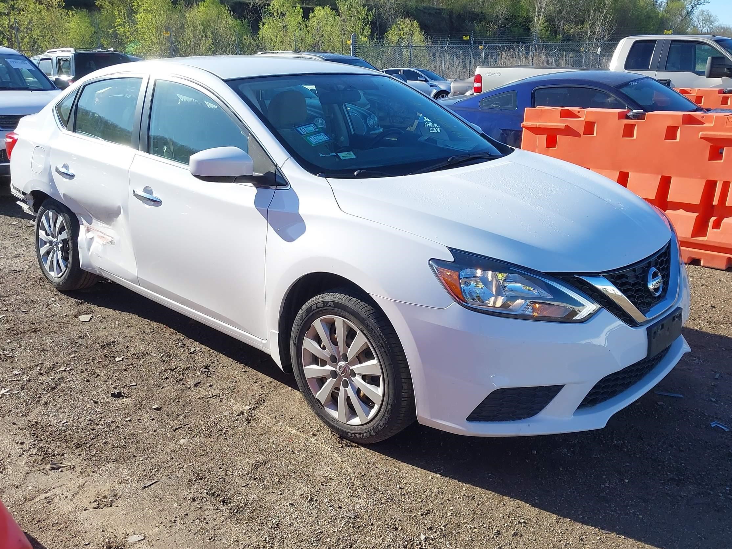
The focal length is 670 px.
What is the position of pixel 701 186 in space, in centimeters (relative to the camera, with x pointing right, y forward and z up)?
(295, 583, 77)

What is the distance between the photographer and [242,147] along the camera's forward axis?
11.4ft

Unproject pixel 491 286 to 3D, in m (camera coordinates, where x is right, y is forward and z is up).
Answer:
(0.50, 2.67, -0.05)

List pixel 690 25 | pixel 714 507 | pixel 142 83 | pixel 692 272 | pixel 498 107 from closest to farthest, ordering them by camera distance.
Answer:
pixel 714 507 → pixel 142 83 → pixel 692 272 → pixel 498 107 → pixel 690 25

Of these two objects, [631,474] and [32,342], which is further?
[32,342]

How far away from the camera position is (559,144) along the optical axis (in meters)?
6.90

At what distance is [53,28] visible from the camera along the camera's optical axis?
94.0 ft

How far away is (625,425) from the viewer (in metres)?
3.34

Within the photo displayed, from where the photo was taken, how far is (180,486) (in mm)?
2942

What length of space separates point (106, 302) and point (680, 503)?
4.14 metres

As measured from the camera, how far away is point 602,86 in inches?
297

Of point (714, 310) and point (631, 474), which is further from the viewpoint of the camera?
point (714, 310)

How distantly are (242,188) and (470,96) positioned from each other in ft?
19.5

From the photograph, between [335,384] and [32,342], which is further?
[32,342]

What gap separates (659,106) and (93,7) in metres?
50.8

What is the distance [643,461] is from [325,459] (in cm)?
146

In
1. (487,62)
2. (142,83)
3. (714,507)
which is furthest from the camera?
(487,62)

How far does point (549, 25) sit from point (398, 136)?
65997 millimetres

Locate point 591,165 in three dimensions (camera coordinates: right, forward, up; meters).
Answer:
(2.26, 6.69, 1.09)

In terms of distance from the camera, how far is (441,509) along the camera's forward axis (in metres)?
2.75

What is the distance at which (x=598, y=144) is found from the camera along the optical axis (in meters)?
6.59

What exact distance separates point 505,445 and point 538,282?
3.13 feet

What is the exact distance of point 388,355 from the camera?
9.40ft
